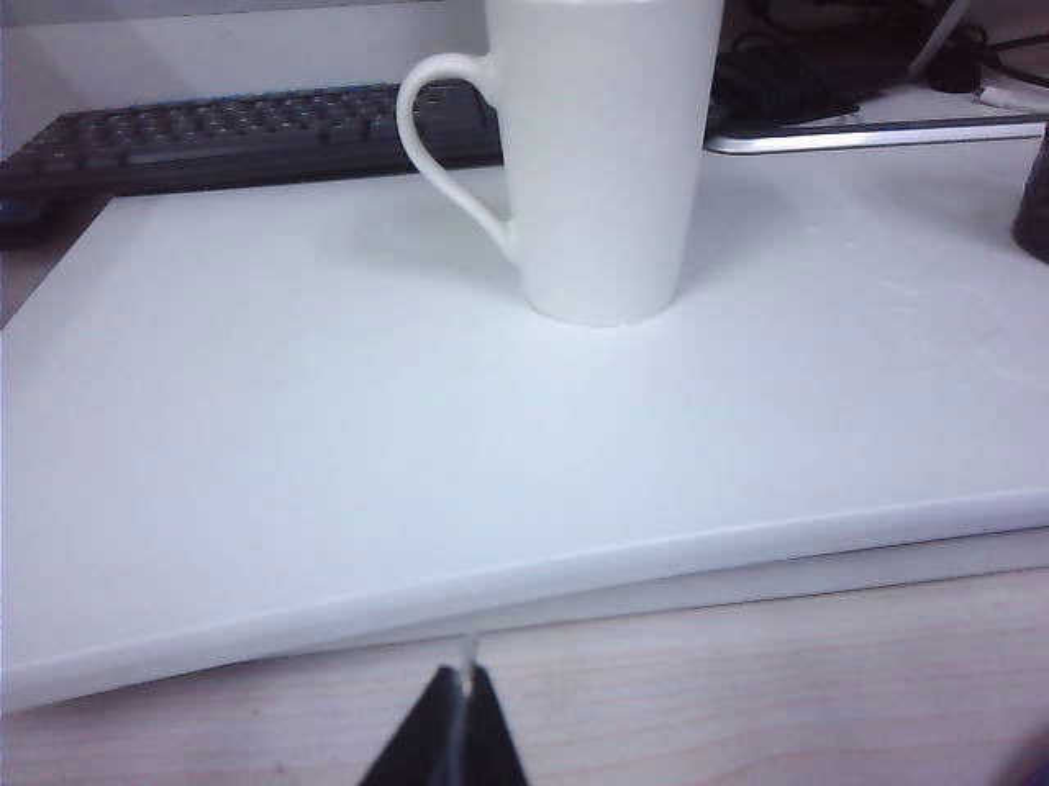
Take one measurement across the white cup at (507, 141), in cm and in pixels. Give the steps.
Physical span: about 11.7 cm
Edge pixels: (396, 125), (698, 169)
Span in the image = sqrt((698 - 396)^2 + (169 - 125)^2) = 305 px
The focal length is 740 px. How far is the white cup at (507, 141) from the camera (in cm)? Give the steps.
Distance = focal length * physical span / span in the image = 740 * 11.7 / 305 = 28.4 cm
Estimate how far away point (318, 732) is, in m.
0.226
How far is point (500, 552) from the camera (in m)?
0.215
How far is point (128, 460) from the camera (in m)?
0.253
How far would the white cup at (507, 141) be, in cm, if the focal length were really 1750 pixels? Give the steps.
Distance = focal length * physical span / span in the image = 1750 * 11.7 / 305 = 67.1 cm
